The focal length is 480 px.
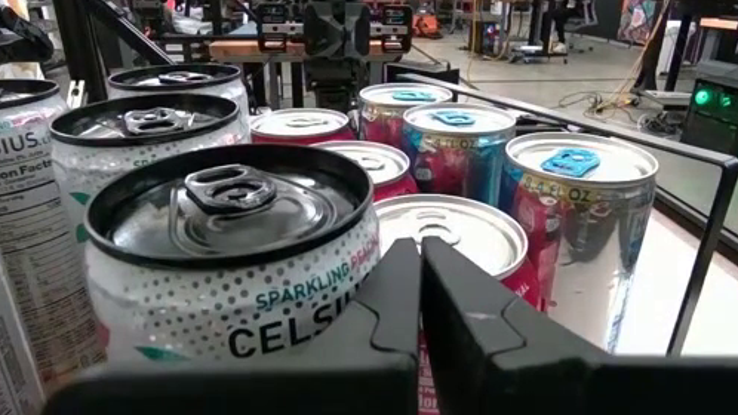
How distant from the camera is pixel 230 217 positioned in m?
0.107

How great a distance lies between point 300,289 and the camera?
9.5 centimetres

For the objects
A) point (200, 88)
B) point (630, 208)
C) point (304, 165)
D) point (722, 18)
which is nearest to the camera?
point (304, 165)

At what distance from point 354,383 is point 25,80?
0.725 ft

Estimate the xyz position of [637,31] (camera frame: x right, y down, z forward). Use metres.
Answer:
(2.672, -1.744, 4.747)

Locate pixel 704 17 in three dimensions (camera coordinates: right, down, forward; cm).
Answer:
(246.6, -139.7, 349.9)

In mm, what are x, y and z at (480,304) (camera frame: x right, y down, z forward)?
(18, 15, 79)

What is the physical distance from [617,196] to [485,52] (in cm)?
576.4

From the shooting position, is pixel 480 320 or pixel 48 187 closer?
pixel 480 320

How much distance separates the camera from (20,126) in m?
0.170

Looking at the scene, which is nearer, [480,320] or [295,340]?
[480,320]

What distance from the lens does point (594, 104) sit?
428.7 cm

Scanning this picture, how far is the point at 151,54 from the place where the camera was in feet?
2.273

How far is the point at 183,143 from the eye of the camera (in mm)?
140

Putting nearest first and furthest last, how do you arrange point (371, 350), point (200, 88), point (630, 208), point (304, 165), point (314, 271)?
point (371, 350) → point (314, 271) → point (304, 165) → point (630, 208) → point (200, 88)

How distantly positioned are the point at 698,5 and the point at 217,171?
14.511 feet

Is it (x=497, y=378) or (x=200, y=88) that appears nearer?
(x=497, y=378)

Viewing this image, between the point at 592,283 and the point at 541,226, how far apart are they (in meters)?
0.026

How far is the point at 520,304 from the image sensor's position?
3.10 inches

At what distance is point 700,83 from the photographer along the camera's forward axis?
3.248m

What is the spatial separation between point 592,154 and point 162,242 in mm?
147

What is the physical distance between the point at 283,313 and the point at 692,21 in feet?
15.490

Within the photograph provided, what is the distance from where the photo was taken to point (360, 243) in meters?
0.104
